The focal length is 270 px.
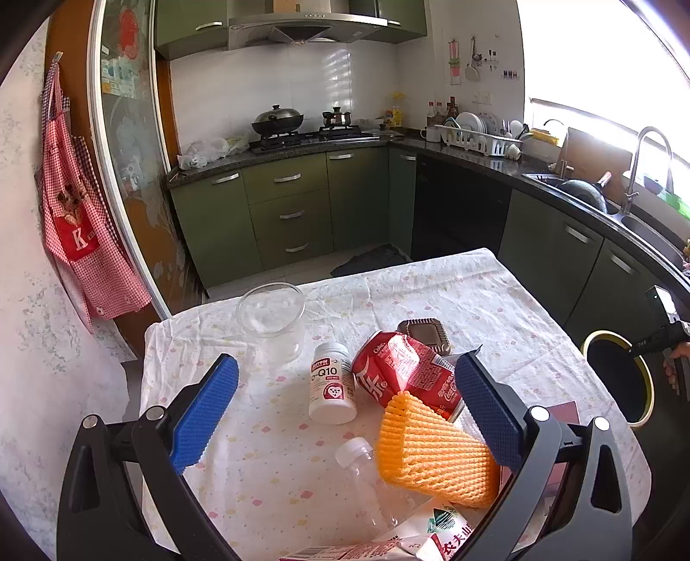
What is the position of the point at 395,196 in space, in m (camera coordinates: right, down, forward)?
(0.320, -0.541, 1.541)

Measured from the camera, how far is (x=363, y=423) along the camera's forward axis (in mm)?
245

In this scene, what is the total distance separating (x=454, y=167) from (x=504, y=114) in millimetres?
631

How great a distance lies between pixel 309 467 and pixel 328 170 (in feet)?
4.638

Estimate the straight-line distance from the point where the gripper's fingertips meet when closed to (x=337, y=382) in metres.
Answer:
0.122

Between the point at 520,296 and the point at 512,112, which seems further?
the point at 512,112

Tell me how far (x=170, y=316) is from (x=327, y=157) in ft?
3.612

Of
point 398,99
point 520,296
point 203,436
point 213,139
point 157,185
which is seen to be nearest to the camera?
point 203,436

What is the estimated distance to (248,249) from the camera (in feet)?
4.763

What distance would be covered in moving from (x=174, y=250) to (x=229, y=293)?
0.501 m

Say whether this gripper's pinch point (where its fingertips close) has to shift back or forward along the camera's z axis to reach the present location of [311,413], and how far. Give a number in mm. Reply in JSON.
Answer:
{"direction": "forward", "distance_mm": 96}

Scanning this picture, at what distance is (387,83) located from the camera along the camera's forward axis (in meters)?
1.613

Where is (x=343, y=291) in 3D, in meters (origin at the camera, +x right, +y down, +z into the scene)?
(0.001, 0.010, 0.379)

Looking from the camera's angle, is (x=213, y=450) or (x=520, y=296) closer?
(x=213, y=450)

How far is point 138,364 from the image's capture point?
106.2 centimetres

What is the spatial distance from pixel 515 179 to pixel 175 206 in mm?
1530

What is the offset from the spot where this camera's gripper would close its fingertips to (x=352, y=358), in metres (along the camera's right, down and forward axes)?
(0.011, 0.054, 0.182)

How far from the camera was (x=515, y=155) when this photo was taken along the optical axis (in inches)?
39.77

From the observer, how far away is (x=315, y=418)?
233 mm

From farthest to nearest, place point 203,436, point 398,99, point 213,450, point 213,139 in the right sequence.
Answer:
point 398,99 > point 213,139 > point 213,450 > point 203,436

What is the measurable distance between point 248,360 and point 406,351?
7.74 inches

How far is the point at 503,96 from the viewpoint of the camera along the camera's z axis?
39.83 inches

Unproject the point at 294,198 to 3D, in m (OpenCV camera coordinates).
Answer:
(-0.264, -0.474, 1.390)

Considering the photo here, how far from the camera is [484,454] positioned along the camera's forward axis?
0.514 ft

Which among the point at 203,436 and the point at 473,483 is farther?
the point at 473,483

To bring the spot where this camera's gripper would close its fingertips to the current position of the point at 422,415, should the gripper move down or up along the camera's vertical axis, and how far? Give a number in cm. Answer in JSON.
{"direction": "down", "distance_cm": 5.1}

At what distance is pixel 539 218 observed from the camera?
2.298 feet
